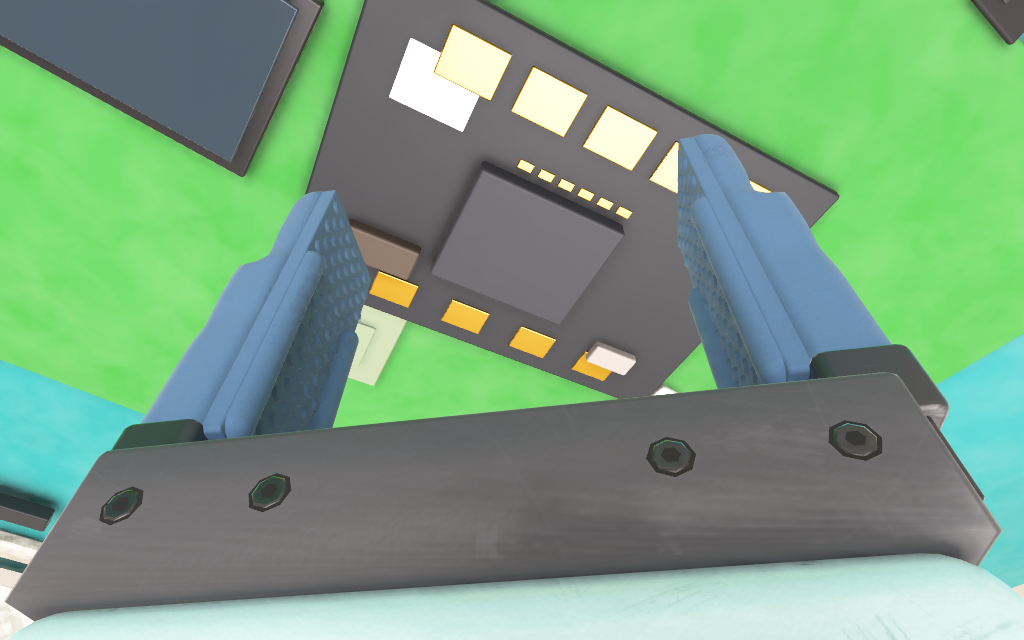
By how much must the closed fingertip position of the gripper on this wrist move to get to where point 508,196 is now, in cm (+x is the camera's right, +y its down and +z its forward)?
(-0.2, -4.8, 21.1)

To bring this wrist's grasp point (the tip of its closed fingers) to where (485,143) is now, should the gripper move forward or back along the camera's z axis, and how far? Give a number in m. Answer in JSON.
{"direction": "forward", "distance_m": 0.204}

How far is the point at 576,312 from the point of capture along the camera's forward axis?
43.8 cm

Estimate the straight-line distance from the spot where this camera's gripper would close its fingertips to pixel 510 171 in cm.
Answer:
22.5

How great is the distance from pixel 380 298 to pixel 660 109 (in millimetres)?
225

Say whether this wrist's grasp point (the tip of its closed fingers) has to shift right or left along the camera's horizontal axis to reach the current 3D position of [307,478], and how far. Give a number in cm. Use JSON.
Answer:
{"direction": "left", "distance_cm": 2.2}

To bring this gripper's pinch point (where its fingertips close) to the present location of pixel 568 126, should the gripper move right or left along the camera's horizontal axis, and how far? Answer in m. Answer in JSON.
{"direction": "right", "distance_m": 0.033}

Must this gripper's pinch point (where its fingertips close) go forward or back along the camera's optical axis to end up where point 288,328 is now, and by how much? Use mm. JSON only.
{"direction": "back", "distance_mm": 42}

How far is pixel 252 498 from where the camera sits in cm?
6.6

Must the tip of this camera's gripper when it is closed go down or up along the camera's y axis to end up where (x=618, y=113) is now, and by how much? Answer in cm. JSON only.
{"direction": "up", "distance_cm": 9.0}

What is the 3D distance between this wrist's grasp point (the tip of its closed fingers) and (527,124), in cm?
21.5

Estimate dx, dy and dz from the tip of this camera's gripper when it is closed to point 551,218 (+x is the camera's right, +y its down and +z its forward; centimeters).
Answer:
(2.4, -3.6, 22.1)

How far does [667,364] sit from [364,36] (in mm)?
311

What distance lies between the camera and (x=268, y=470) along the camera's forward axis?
2.70 inches

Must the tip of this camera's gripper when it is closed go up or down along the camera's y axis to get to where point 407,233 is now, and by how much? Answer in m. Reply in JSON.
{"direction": "up", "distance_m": 0.031}

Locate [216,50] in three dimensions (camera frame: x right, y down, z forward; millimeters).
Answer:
(-157, -144, 322)

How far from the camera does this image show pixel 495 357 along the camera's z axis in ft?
1.57

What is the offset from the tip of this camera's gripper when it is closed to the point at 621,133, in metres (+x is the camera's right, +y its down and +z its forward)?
(0.063, -0.081, 0.197)

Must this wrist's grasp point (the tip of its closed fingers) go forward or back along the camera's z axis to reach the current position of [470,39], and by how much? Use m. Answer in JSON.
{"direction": "forward", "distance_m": 0.165}
